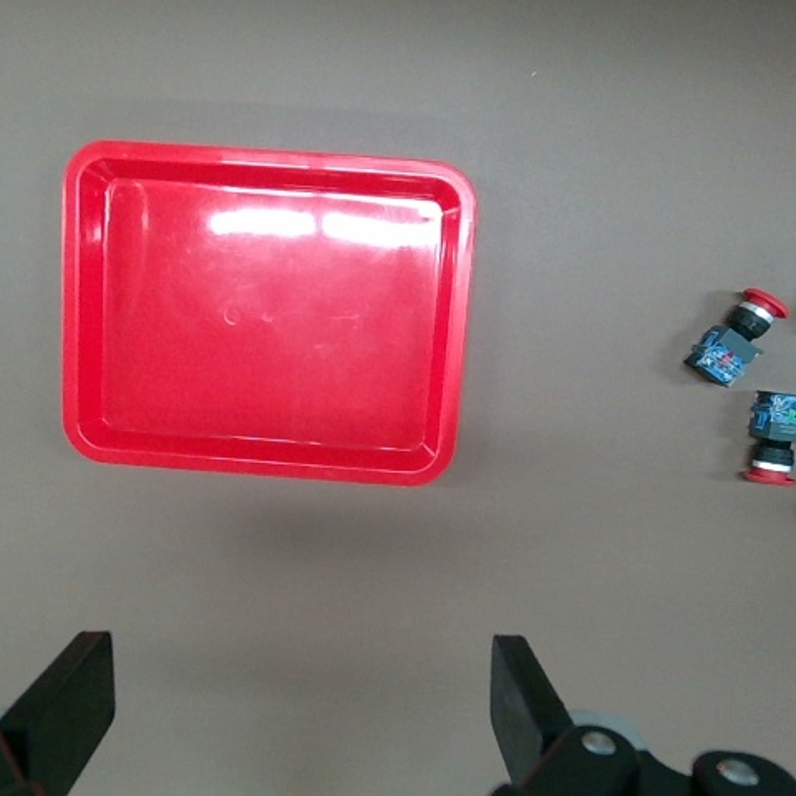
Q: I'm curious how wide the red tray is.
A: 32.9 cm.
Q: What's the distance to the red tray from the camera position?
A: 54.9 cm.
